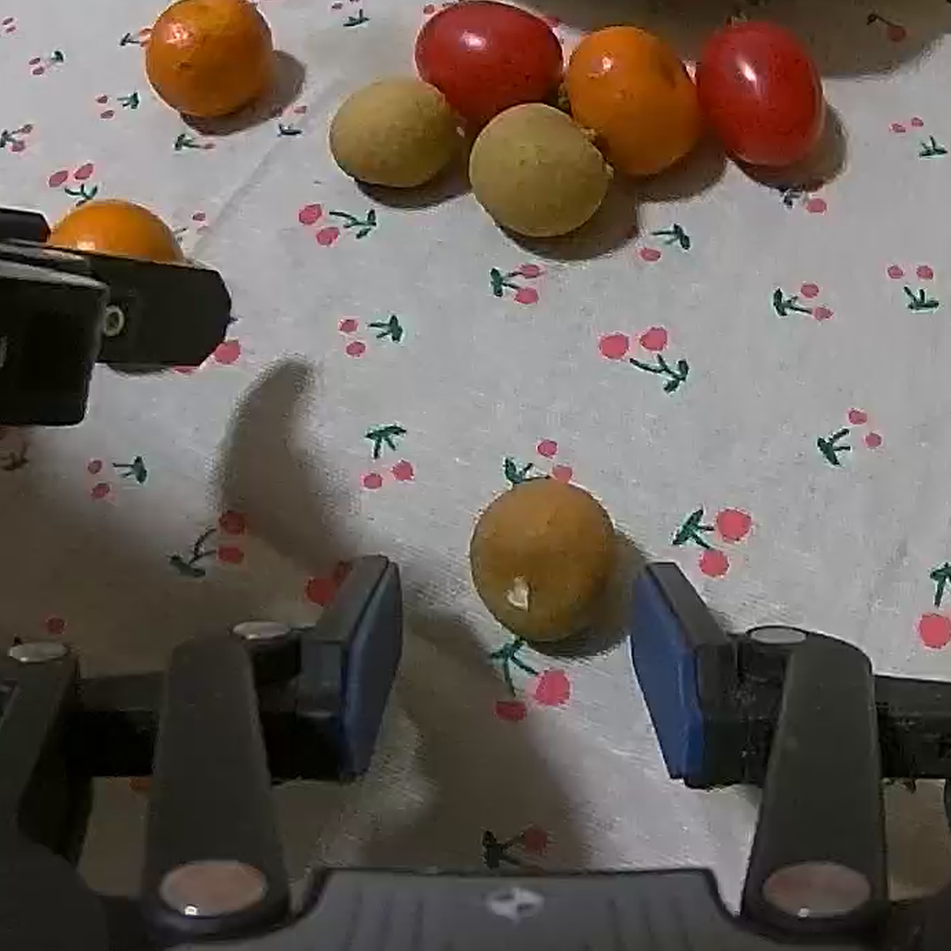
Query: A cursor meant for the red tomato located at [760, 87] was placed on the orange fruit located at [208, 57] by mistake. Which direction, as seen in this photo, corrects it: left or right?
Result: right
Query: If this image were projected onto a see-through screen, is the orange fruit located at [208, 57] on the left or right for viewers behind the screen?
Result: right
